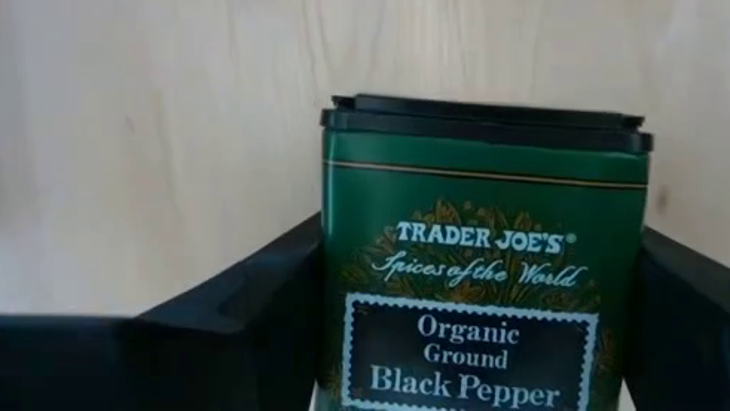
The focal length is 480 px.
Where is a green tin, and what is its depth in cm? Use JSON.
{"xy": [485, 195], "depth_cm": 7.7}
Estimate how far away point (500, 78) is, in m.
0.13
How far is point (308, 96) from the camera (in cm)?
13.5
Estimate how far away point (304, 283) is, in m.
0.08
